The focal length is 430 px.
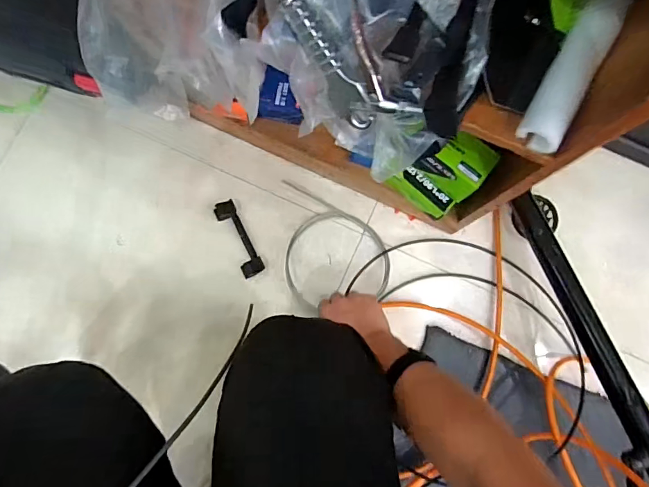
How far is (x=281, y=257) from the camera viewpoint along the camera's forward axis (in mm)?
712

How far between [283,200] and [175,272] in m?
0.212

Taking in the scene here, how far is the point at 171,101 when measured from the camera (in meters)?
0.591

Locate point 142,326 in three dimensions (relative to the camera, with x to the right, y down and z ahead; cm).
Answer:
(-29.2, 13.3, 70.0)

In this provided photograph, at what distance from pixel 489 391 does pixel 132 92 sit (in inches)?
25.94

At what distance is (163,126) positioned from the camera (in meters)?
0.745

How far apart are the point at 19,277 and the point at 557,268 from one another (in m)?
0.838

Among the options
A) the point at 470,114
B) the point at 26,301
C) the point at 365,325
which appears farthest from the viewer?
the point at 26,301

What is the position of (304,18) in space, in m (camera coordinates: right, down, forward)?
(-0.016, -0.174, 0.335)

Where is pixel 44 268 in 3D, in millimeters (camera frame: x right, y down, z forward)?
(-454, 40, 709)

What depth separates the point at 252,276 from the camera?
2.318 ft

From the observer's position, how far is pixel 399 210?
731mm

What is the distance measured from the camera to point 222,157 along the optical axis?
2.394 feet

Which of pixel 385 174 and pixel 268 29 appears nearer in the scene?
pixel 268 29

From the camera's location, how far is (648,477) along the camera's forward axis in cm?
53.5

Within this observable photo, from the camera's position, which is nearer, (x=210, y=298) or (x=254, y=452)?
(x=254, y=452)

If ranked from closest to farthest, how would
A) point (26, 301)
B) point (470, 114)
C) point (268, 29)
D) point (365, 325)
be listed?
point (268, 29), point (470, 114), point (365, 325), point (26, 301)

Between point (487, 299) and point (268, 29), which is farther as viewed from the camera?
point (487, 299)

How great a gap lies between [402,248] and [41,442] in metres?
0.550

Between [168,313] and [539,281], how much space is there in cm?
60.5

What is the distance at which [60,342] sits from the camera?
26.83 inches

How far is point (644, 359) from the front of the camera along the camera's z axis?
0.722 metres

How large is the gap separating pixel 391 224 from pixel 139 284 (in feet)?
1.407
